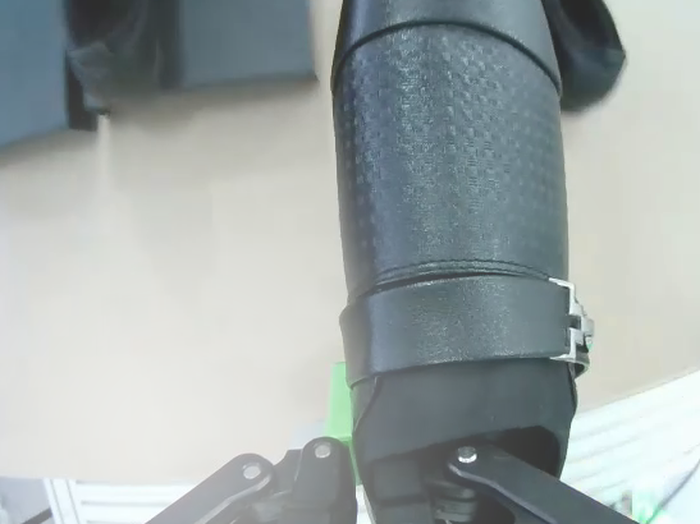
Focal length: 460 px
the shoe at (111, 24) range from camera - 10 inches
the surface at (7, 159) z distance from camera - 16 inches
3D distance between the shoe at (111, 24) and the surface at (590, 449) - 27 inches
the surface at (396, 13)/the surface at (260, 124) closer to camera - the surface at (396, 13)
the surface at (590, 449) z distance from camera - 21 inches
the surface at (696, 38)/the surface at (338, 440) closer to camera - the surface at (338, 440)
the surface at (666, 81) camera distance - 17 inches
